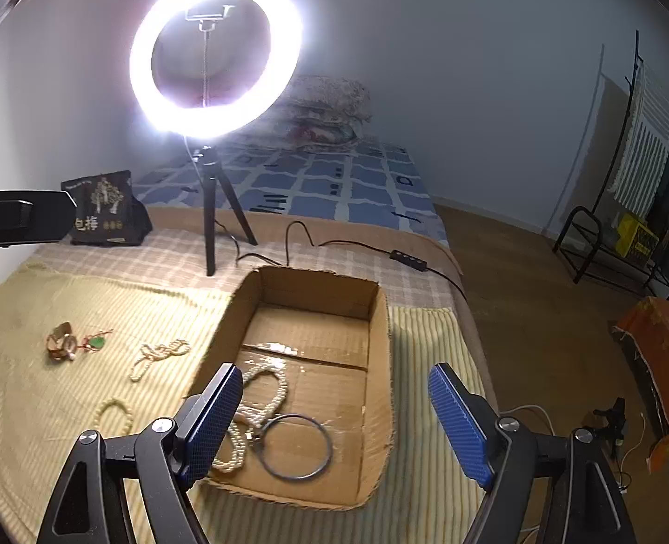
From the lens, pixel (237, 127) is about 345 millimetres away.
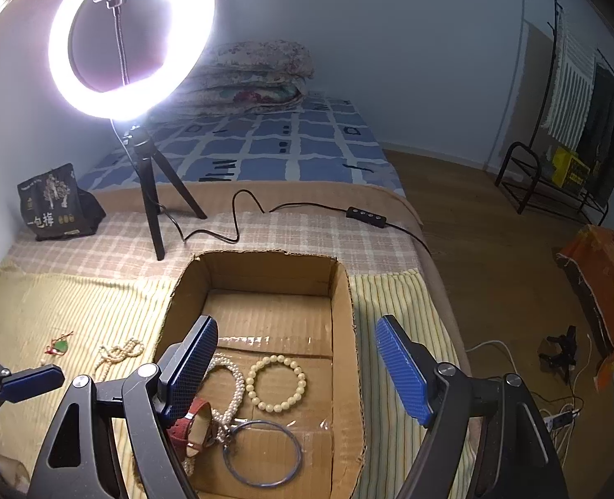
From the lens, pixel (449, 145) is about 1449 millimetres away.
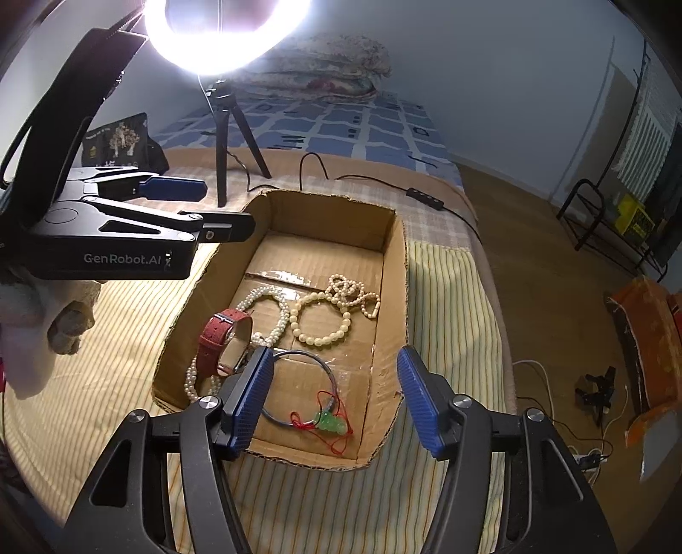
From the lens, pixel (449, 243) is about 360 millimetres away.
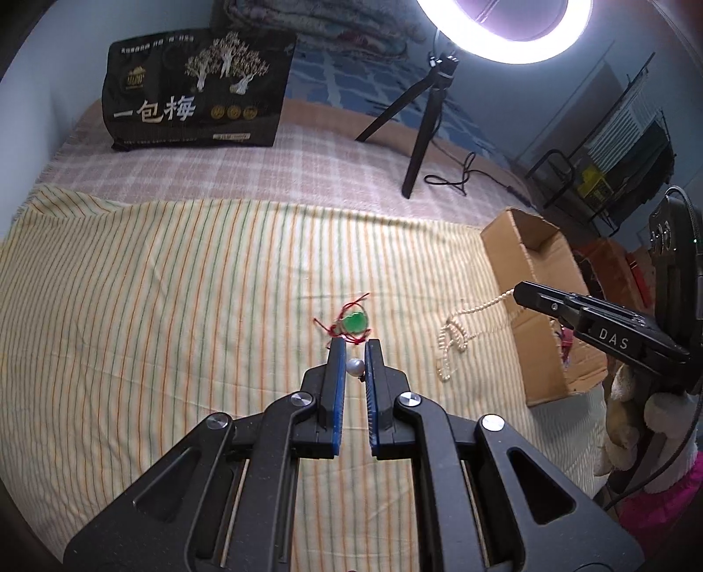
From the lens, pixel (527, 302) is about 173 millimetres away.
